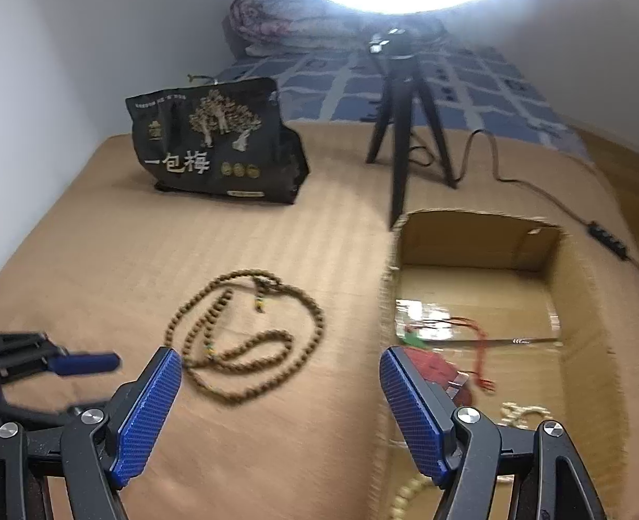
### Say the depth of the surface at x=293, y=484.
That's 0.178 meters.

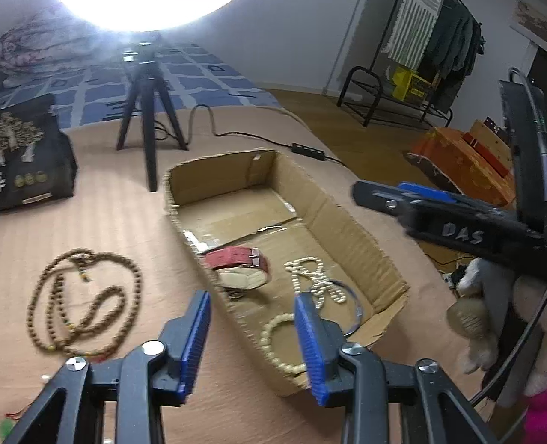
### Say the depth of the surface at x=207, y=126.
That's 0.482 meters.

